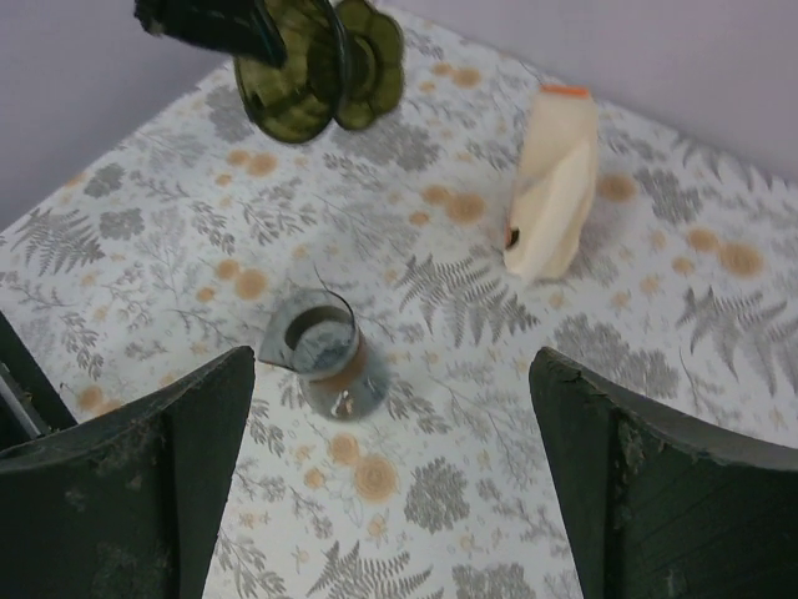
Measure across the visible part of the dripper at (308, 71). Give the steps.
Actual span: about 12.2 cm
Edges: (235, 71), (403, 71)
Span in the image = 403 - 235 = 168 px
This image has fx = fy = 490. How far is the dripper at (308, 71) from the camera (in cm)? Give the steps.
Depth = focal length * actual span / span in the image = 490 * 12.2 / 168 = 35.6 cm
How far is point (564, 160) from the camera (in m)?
0.45
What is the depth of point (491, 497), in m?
0.43
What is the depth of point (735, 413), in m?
0.43
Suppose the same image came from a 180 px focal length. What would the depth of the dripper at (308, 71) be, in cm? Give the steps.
Depth = focal length * actual span / span in the image = 180 * 12.2 / 168 = 13.1 cm
